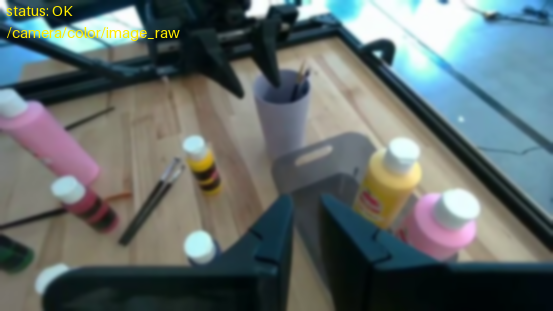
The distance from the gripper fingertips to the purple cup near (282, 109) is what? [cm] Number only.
24.6
